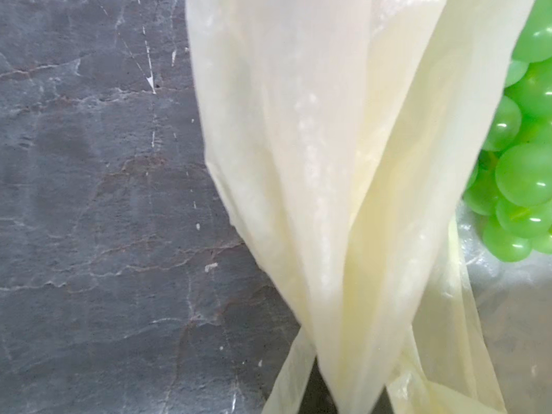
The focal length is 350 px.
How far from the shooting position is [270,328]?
13.8 centimetres

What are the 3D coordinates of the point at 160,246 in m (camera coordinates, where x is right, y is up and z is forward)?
(-0.040, -0.012, 0.141)

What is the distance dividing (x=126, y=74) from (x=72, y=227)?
0.181 feet

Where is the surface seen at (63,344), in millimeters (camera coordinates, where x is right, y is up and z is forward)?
(-69, -41, 142)

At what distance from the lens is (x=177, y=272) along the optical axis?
0.140 metres

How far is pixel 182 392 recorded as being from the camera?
0.140 m

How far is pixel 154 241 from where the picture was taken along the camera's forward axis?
0.462 feet

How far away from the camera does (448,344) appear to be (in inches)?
5.15

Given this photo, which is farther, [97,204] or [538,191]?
[97,204]

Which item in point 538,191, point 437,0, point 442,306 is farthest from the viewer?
point 442,306

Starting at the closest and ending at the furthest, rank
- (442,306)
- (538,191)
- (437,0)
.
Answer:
(437,0), (538,191), (442,306)

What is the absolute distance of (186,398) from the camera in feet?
0.458

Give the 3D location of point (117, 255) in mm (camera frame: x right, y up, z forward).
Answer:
(-54, -14, 141)

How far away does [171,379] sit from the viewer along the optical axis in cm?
14.0

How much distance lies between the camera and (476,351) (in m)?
0.133

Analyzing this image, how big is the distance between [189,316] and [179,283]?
1.1 cm

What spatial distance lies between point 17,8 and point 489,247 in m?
0.198

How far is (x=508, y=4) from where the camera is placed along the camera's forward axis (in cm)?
5.7

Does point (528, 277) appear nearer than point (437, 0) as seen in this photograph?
No

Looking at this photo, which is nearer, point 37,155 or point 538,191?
point 538,191

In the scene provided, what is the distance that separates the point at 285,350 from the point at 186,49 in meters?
0.114

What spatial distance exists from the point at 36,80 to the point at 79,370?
9.7cm

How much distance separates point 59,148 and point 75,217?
0.95 inches
